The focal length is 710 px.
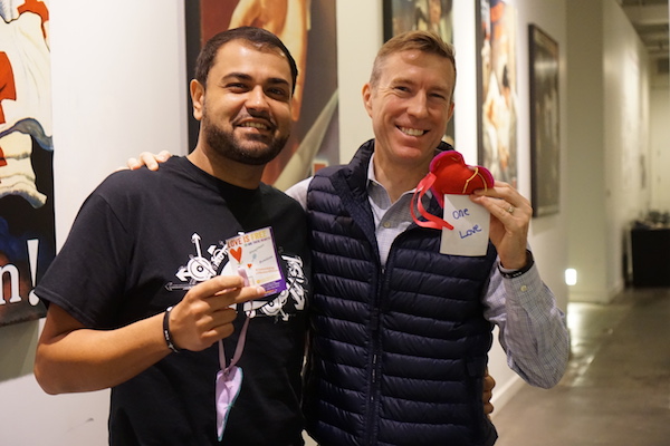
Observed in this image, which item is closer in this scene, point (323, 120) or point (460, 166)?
point (460, 166)

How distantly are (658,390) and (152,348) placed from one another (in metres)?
5.49

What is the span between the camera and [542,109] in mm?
6332

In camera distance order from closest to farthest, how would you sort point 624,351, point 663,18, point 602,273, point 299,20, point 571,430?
1. point 299,20
2. point 571,430
3. point 624,351
4. point 602,273
5. point 663,18

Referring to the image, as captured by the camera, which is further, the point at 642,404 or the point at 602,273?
the point at 602,273

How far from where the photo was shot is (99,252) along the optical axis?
1467 mm

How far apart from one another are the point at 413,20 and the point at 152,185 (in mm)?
2749

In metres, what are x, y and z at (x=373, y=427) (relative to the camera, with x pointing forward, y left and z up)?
(1.75, -0.09, -0.50)

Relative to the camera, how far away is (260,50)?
5.65ft

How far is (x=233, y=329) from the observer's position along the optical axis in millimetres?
1494

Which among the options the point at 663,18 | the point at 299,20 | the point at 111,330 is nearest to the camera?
the point at 111,330

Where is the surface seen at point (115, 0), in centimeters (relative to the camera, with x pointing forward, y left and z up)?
(207, 64, 65)

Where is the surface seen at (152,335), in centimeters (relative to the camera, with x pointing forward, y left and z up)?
(137, 35, -22)

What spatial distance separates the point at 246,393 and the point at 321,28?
1.97 metres

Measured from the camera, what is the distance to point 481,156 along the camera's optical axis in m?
4.89

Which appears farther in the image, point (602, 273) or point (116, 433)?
point (602, 273)

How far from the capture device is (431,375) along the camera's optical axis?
1.74 meters

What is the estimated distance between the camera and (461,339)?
177cm

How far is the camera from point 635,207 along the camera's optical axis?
13625 millimetres

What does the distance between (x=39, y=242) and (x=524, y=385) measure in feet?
16.5

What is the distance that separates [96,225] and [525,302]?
3.16ft

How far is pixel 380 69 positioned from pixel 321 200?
15.3 inches

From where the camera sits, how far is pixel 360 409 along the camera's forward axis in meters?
1.77
